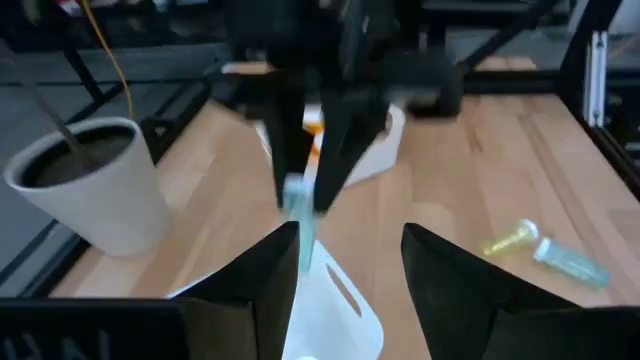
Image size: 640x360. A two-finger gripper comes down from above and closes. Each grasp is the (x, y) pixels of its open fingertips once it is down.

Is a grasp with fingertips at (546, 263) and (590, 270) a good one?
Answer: No

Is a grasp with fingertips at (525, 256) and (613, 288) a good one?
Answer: Yes

